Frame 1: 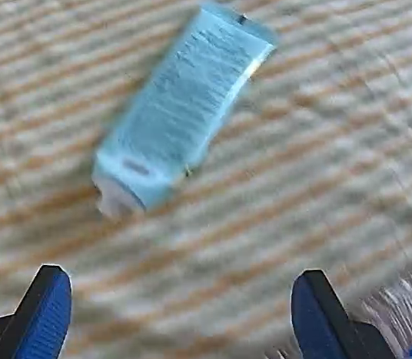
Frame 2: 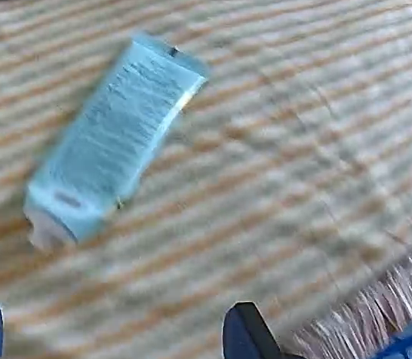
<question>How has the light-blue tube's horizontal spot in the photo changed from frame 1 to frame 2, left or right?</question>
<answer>left</answer>
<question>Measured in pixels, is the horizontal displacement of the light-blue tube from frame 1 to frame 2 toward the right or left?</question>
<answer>left</answer>
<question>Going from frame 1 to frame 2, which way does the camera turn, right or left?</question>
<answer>right</answer>
